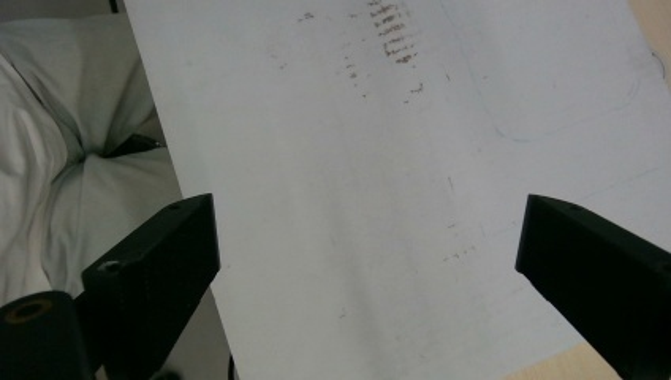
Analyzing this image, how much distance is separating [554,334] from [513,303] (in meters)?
0.048

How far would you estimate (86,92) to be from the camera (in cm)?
43.9

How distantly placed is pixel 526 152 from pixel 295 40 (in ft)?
0.828

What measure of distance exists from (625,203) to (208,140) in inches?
16.21

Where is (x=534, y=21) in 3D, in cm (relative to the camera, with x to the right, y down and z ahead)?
(21.0, -17.7, 36.0)

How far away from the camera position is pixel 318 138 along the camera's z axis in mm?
322

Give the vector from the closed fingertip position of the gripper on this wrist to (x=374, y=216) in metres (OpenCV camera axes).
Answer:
(0.027, 0.018, 0.205)

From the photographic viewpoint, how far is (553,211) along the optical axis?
0.281ft

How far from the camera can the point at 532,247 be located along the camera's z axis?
94mm

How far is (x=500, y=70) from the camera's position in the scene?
13.73 inches

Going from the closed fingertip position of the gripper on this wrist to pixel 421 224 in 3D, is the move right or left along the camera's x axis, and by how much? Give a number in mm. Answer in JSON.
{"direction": "right", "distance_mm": 72}

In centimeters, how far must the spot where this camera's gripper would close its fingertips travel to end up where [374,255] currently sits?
20.9

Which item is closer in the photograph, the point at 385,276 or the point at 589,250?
the point at 589,250

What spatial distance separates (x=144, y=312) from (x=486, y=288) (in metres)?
0.316

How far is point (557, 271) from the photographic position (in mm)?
85

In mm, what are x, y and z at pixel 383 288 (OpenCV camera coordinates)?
(44, 89, 309)

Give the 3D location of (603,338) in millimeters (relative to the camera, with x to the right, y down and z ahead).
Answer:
(58, 32, 73)

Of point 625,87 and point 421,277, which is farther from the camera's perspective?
point 625,87

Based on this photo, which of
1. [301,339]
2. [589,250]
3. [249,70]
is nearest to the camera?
[589,250]

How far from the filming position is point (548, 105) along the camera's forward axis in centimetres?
34.9

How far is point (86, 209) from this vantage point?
1.338 ft

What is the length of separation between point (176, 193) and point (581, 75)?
0.483 m

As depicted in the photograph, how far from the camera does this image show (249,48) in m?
0.327

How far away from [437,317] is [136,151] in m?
0.503

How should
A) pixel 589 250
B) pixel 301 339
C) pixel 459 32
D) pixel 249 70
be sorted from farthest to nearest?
pixel 459 32 → pixel 249 70 → pixel 301 339 → pixel 589 250

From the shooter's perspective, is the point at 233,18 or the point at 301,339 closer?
the point at 301,339

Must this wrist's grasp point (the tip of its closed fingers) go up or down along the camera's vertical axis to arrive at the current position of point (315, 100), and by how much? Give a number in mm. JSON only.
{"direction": "up", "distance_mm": 91}
